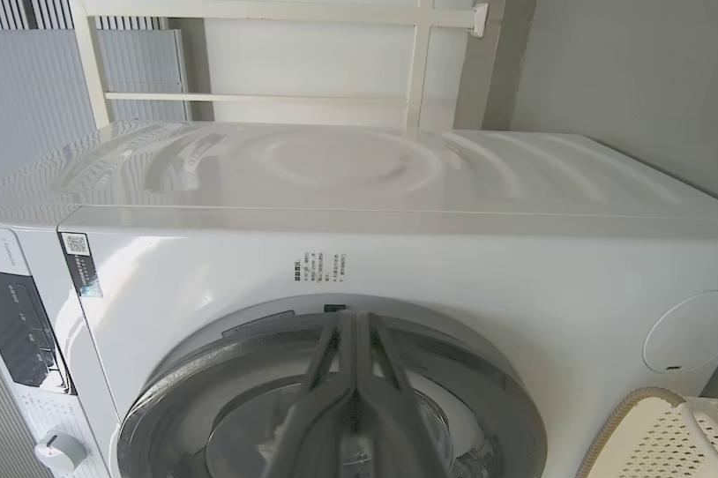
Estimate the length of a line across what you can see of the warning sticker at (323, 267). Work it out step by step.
Physical size ~ 4.6 cm
Edges: (294, 265), (346, 269)
Apparent size = sqrt((346 - 294)**2 + (269 - 265)**2) = 52 px
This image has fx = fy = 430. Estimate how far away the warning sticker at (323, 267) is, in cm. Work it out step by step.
Depth = focal length * physical size / apparent size = 430 * 4.6 / 52 = 38.0 cm
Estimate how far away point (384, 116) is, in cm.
111.5
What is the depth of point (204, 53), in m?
1.054
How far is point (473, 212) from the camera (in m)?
0.399
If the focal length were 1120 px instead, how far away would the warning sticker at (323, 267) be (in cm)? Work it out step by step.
Depth = focal length * physical size / apparent size = 1120 * 4.6 / 52 = 99.1 cm
